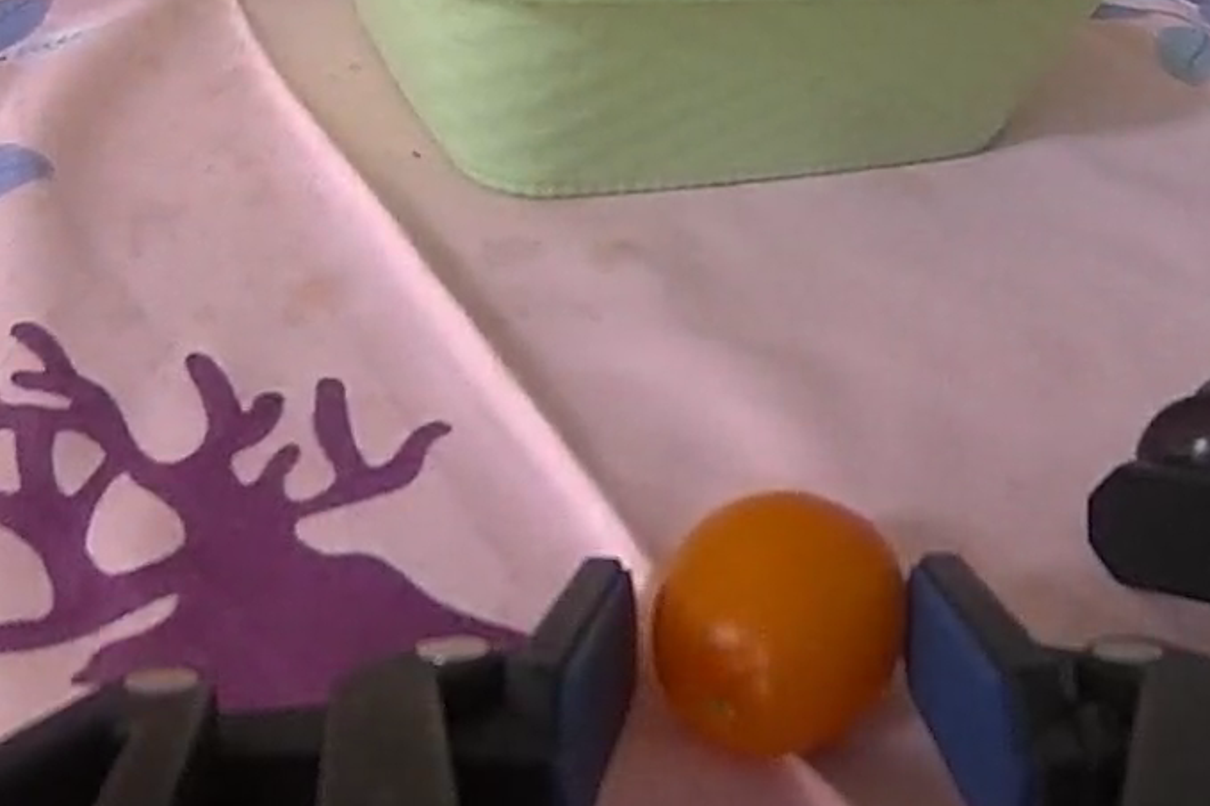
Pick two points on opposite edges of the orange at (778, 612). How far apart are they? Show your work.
Physical size ≈ 3.1 cm
Opposite edges: (778, 491), (778, 760)
Size in the image = 760 - 491 = 269 px
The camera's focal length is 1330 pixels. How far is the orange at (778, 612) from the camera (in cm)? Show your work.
Distance = focal length · physical size / size in the image = 1330 · 3.1 / 269 = 15.3 cm
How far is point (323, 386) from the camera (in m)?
0.197
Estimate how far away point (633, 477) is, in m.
0.194
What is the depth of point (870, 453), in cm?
20.9
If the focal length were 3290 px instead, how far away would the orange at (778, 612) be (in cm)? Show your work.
Distance = focal length · physical size / size in the image = 3290 · 3.1 / 269 = 37.9 cm
